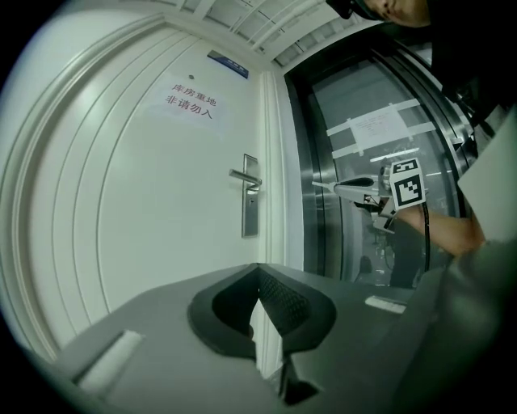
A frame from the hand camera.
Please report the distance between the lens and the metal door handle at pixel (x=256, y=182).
It's 43.9cm away.
